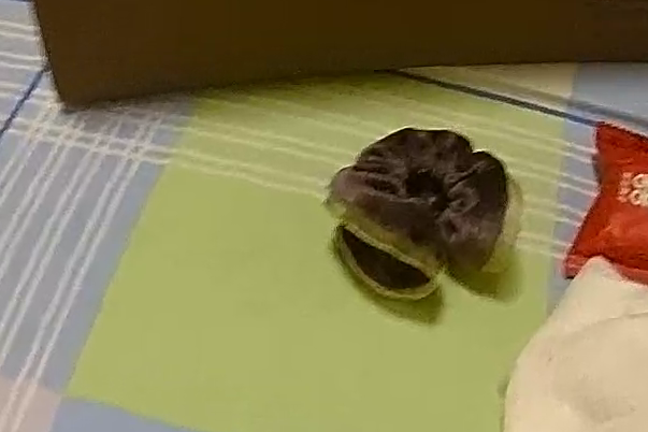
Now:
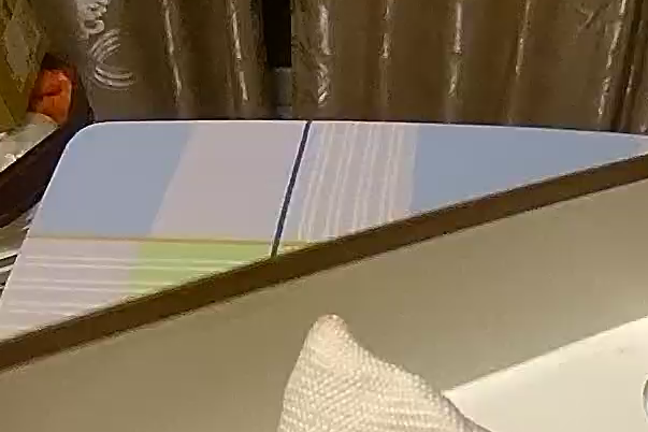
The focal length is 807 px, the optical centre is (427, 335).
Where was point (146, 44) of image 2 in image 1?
out of view
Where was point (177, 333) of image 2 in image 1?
out of view
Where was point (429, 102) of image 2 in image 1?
out of view
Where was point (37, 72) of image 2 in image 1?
out of view
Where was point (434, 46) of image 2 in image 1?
out of view
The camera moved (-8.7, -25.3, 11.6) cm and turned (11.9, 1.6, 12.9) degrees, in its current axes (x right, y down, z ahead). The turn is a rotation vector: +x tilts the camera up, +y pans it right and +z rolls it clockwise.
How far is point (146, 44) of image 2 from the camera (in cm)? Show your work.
Match in image 1: out of view, so can't triangulate
Estimated depth ≈ 129.8 cm
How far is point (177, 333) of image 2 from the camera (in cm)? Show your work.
Match in image 1: out of view, so can't triangulate
Estimated depth ≈ 26.0 cm
